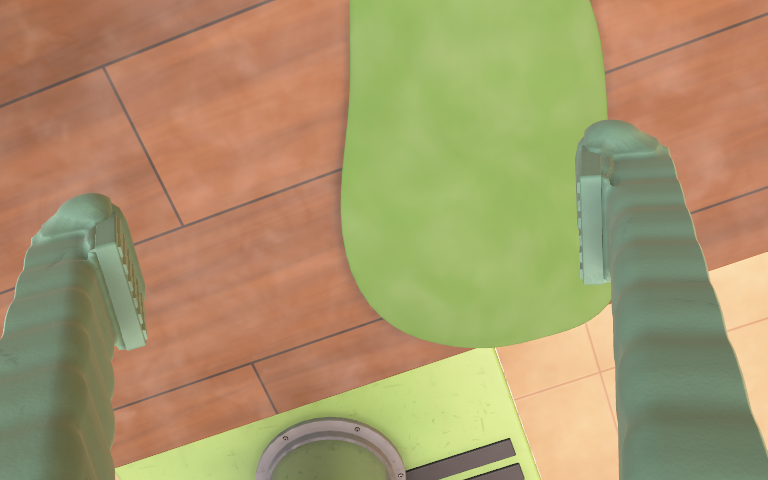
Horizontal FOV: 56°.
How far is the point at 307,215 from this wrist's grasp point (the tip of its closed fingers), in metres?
0.367

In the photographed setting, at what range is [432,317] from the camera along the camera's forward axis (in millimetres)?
622

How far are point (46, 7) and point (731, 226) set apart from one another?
0.577 meters

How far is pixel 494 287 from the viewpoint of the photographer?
2.013 feet

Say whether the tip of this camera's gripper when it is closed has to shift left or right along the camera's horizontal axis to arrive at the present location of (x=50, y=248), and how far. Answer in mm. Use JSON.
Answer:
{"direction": "left", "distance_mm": 83}

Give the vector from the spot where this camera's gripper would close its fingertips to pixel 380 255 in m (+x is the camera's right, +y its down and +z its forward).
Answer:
(0.006, 0.021, 0.366)

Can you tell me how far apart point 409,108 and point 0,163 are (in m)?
0.330

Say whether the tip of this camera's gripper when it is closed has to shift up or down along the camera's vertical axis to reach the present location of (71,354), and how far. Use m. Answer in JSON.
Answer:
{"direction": "down", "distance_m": 0.031}

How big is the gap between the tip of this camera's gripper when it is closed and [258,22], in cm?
35.4

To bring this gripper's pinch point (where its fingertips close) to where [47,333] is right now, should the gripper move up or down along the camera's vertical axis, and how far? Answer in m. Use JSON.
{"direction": "down", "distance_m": 0.027}

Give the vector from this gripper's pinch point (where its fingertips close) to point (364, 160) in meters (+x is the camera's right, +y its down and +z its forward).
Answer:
(-0.006, -0.056, 0.338)

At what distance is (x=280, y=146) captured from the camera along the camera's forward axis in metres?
0.575

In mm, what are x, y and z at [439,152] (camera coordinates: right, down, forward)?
(44, -70, 570)

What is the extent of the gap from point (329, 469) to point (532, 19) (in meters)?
0.559

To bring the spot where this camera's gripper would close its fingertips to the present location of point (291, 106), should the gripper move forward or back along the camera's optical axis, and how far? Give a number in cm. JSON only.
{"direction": "forward", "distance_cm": 33.0}

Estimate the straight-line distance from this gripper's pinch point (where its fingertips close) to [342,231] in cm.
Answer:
36.1

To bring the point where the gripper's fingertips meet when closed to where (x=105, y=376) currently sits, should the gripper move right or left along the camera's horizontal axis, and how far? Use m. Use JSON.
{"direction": "left", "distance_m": 0.056}

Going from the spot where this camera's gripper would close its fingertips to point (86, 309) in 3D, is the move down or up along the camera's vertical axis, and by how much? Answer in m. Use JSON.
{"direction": "down", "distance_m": 0.024}

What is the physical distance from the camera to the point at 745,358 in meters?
1.500

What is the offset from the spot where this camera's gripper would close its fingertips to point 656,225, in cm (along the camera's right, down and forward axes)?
(7.0, 0.5, -7.5)
